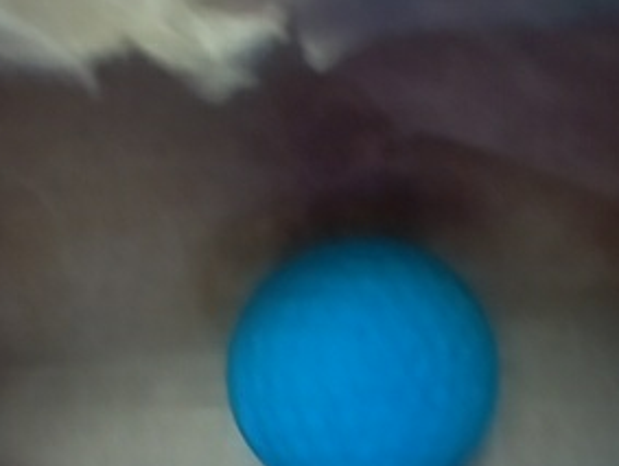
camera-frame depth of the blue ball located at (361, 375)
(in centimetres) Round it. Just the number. 10
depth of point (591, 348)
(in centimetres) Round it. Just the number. 13
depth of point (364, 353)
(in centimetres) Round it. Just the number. 10
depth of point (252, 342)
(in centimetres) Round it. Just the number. 10
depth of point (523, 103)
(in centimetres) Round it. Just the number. 9
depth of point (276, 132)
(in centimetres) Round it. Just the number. 11
